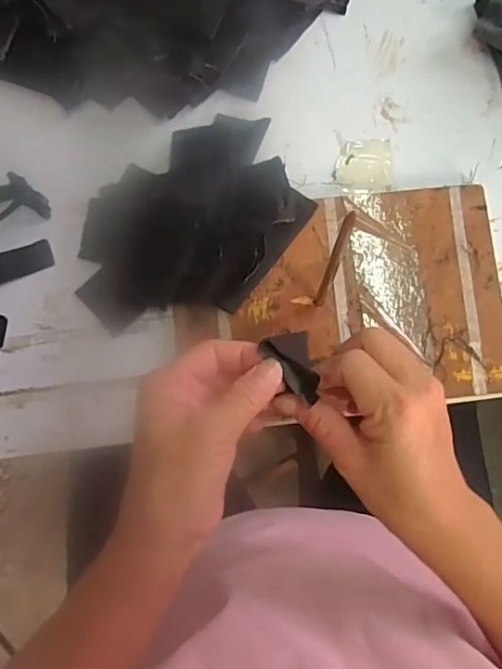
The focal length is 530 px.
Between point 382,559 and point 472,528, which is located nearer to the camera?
point 472,528

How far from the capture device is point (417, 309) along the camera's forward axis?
43.6 centimetres

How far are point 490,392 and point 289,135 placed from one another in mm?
279

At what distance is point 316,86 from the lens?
0.467 m

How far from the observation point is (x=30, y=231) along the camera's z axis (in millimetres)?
463

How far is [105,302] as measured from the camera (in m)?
0.464

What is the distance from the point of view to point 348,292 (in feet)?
1.447

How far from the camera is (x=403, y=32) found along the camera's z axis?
465mm

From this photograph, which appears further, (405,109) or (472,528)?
(405,109)

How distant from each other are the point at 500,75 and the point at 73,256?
0.419m

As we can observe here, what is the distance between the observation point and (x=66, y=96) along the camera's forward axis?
0.472m

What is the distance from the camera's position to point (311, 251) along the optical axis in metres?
0.445

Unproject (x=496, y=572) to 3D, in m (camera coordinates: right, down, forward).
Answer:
(0.127, 0.121, 0.283)

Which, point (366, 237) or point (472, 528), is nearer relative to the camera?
point (472, 528)

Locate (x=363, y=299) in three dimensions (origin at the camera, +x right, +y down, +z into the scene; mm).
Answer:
(94, -30, 439)

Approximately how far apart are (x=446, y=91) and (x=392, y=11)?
3.65 inches

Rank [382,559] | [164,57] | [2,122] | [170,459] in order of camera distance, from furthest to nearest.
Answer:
[2,122], [164,57], [382,559], [170,459]

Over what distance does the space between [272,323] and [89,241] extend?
0.577 feet

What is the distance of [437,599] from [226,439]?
16.5 cm

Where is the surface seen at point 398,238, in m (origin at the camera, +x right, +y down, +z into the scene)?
(0.126, -0.083, 0.442)

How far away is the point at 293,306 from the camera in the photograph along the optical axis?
443 mm

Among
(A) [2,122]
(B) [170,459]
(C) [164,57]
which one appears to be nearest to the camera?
(B) [170,459]

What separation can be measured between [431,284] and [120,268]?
0.263 metres
